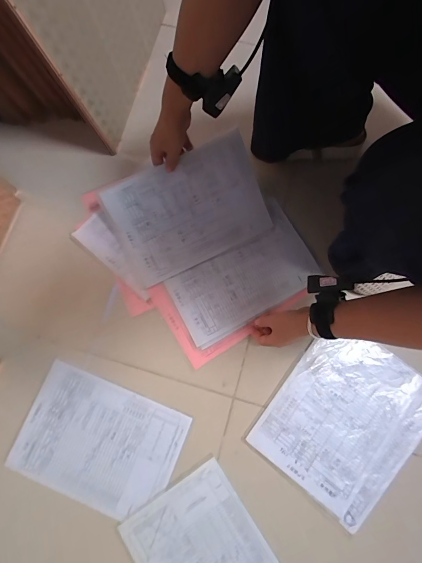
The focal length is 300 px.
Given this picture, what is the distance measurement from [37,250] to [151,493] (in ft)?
1.786

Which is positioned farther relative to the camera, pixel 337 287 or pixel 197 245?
pixel 197 245

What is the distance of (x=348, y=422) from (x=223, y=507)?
274mm

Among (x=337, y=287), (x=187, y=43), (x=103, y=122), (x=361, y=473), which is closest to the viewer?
(x=187, y=43)

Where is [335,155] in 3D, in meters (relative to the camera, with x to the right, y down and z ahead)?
(0.262, -0.265, 0.633)

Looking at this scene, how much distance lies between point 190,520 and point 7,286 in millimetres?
579

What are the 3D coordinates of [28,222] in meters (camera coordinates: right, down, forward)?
(-0.402, -0.130, 0.667)

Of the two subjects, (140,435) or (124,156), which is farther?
(124,156)

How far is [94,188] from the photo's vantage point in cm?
68.4

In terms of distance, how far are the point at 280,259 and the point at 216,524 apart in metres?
0.504

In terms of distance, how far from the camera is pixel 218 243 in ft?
2.052

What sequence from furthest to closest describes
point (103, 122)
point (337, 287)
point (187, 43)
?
point (103, 122) → point (337, 287) → point (187, 43)

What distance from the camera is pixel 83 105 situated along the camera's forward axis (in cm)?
56.0

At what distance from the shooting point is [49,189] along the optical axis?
0.679 metres

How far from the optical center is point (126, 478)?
55.4 cm

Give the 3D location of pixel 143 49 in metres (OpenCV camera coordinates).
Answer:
(-0.158, -0.538, 0.700)

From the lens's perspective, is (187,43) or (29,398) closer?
(187,43)

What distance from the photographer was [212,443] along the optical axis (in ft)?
1.844

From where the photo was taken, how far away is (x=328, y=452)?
0.555 meters

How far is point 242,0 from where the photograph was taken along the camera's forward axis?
1.011 feet

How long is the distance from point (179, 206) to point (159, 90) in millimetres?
350

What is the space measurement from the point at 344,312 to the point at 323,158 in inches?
14.48

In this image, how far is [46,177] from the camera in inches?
26.53
